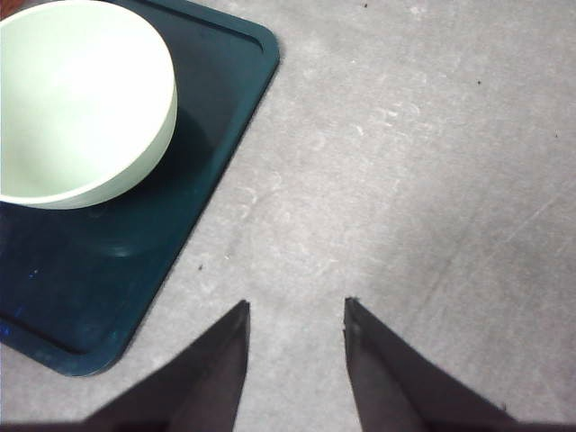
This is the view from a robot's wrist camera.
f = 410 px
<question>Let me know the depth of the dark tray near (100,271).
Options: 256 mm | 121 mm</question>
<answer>256 mm</answer>
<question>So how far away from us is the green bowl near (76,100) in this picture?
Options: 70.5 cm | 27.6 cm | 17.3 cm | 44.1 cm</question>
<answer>27.6 cm</answer>
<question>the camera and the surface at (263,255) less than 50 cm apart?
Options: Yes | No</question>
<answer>Yes</answer>
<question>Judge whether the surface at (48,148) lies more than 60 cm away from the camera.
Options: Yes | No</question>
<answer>No</answer>
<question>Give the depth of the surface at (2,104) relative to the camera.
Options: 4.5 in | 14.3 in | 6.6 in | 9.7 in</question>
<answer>9.7 in</answer>
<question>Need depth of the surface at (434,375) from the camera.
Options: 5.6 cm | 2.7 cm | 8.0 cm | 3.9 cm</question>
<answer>8.0 cm</answer>
